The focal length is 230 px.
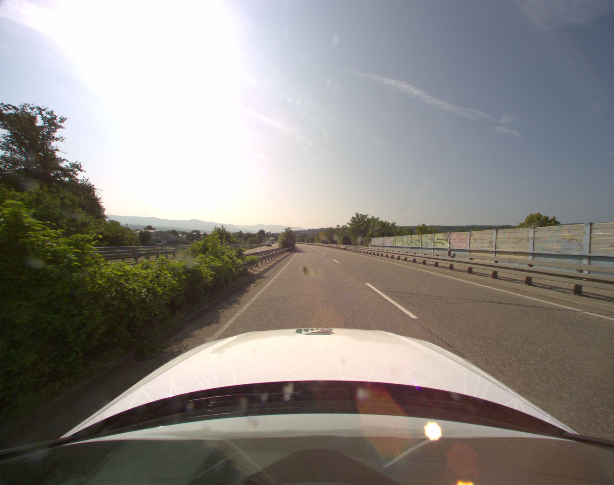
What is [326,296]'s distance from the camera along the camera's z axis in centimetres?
645

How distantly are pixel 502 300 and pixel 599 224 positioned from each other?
6.00 m

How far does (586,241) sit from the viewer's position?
8237 millimetres

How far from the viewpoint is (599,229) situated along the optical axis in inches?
311

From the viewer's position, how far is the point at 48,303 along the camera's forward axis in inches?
93.7

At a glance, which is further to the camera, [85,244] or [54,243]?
[85,244]

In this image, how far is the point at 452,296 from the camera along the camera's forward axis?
6170mm

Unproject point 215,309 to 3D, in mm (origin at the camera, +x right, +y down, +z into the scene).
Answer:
(-2217, 1573, 5341)

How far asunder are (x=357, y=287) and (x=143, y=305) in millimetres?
5818

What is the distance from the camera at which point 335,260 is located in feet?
60.6

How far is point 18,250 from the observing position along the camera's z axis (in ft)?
8.04

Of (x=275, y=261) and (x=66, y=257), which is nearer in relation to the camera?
(x=66, y=257)

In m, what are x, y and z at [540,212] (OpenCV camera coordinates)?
(52.36, -6.52, 52.58)

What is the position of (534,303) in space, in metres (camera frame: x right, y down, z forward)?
(5.22, 1.44, 5.38)

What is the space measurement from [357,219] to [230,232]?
2852 cm

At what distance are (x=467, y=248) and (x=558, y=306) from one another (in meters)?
10.1

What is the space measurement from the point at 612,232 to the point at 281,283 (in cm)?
1121

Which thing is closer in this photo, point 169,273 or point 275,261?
point 169,273

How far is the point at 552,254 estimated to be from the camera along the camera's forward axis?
9.39 metres

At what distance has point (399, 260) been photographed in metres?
16.3

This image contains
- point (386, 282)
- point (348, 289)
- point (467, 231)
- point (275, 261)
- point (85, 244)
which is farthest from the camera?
point (275, 261)

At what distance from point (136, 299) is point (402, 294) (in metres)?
6.17

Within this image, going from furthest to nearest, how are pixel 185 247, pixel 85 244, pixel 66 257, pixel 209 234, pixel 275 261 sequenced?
1. pixel 275 261
2. pixel 209 234
3. pixel 185 247
4. pixel 85 244
5. pixel 66 257
